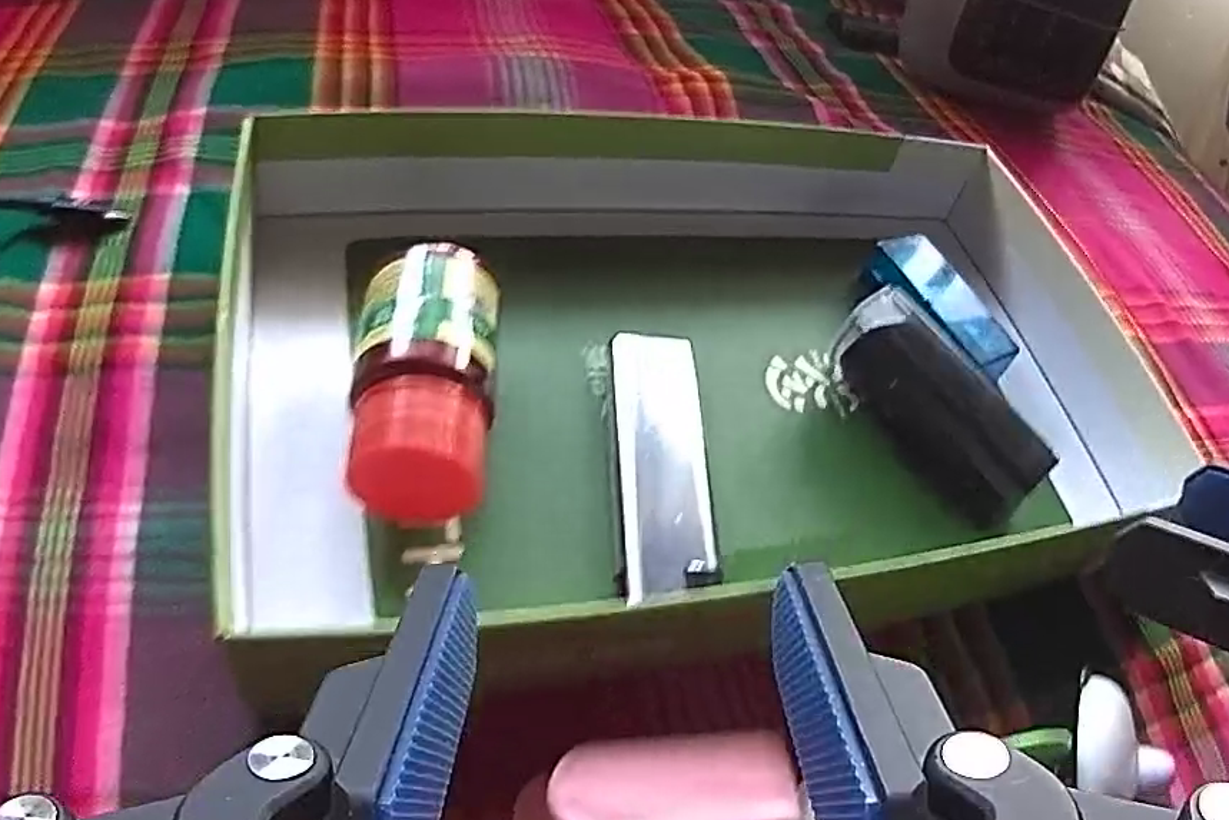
Operator: Compute the norm of the vector from the green tray at (278, 388) to the flat silver bar at (664, 470). Report lengths in inches. Roughly is fine.
Robot: about 4 inches
Operator: gripper aperture needed for the red-capped bottle at (424, 388)? Report lengths in inches. Roughly is fine.
Robot: about 1 inch
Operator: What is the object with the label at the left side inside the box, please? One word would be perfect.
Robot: Jar
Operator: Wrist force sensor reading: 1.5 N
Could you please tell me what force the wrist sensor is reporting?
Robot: The wrist force sensor is reporting 1.5 N.
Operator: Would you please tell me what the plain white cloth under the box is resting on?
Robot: The cloth isn't plain white; it's multicoloured plaid.
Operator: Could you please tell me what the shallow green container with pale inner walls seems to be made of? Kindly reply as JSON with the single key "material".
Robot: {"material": "cardboard"}
